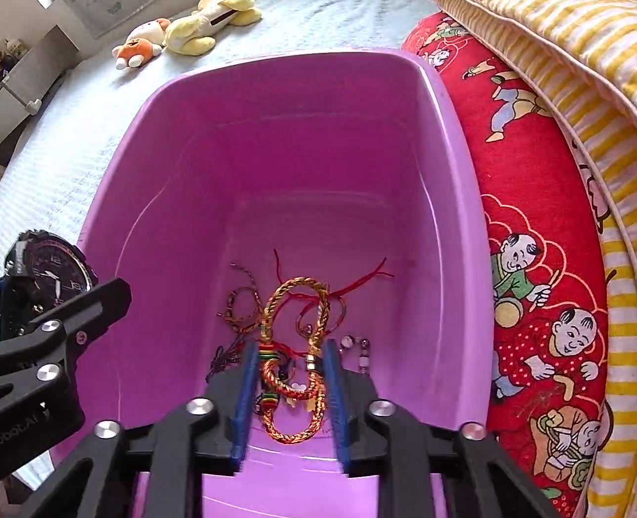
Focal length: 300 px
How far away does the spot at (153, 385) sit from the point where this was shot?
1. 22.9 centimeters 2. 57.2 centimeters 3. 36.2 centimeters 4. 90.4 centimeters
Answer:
1
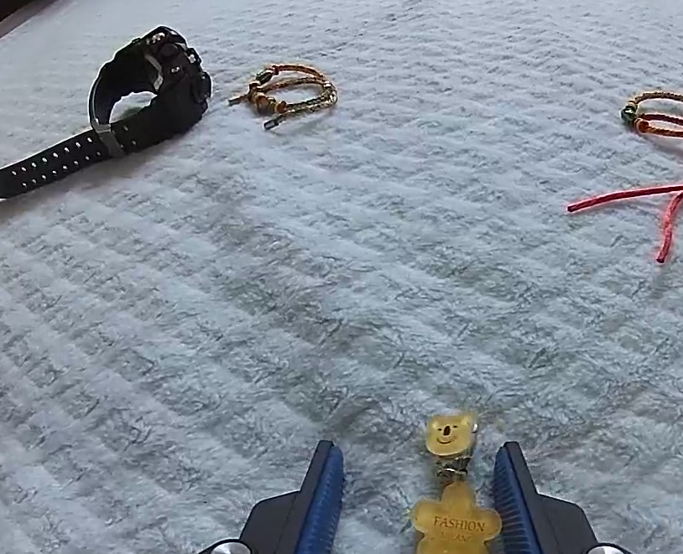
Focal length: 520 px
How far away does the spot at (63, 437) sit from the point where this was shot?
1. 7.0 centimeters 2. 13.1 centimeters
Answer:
2
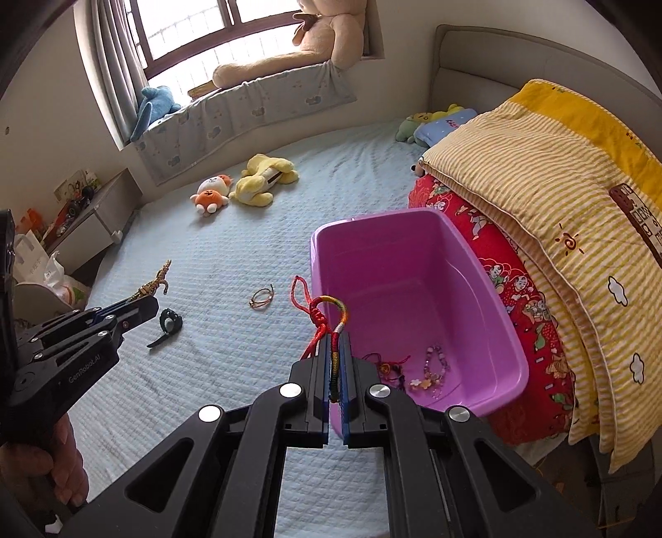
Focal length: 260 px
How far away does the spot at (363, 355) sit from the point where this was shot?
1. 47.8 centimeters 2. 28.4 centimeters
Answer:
1
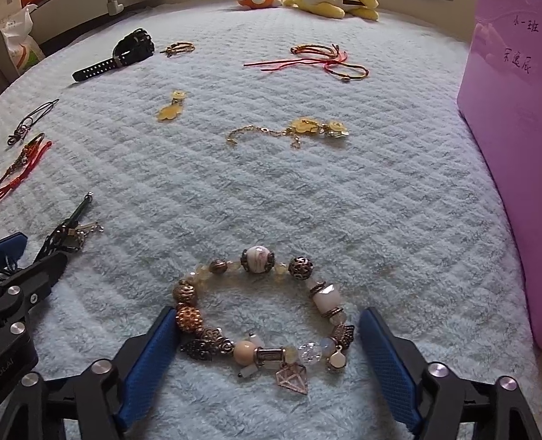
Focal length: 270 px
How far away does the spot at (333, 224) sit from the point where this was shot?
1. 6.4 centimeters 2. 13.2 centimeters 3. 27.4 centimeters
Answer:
2
